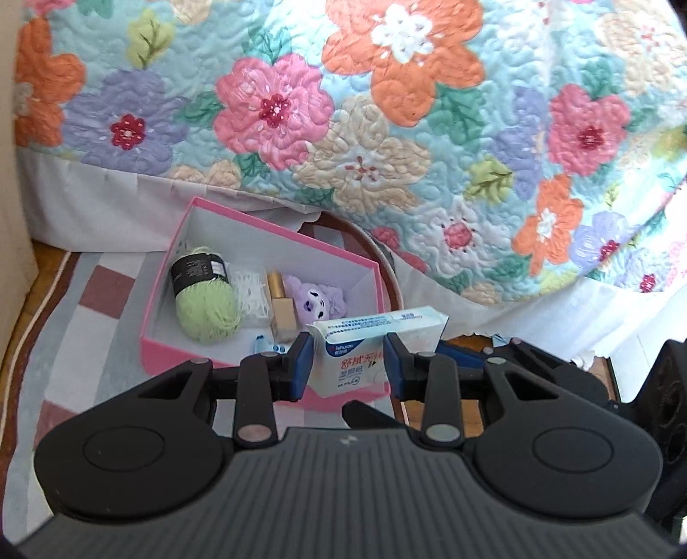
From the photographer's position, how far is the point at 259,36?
11.92 inches

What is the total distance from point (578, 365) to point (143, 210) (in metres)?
1.10

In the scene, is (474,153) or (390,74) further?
(474,153)

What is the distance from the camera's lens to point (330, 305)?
0.48 m

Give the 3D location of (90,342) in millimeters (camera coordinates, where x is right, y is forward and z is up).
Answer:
(-309, 287, -93)

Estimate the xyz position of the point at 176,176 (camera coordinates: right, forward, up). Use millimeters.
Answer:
(-224, 368, 117)

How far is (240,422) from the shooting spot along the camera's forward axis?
2.48 inches

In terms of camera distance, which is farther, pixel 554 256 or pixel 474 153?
pixel 554 256

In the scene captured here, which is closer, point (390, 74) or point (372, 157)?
point (390, 74)

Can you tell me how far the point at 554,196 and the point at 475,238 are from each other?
166 millimetres

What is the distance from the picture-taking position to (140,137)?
30.2cm

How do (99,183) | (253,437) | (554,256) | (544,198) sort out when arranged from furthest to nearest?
(554,256) > (544,198) > (99,183) > (253,437)

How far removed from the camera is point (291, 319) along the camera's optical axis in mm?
436

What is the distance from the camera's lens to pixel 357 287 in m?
0.51

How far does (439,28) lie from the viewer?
24.1cm

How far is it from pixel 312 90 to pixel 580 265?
1.601 feet

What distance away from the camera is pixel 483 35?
241 mm

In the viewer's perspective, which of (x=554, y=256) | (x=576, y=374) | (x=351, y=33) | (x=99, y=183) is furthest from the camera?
(x=554, y=256)

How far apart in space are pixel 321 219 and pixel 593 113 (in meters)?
0.45

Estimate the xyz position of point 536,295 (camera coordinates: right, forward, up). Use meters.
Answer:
(0.316, 0.463, -0.049)

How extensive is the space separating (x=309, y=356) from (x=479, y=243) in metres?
0.35

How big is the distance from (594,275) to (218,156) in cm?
73.2

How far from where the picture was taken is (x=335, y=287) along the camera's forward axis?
0.51 m
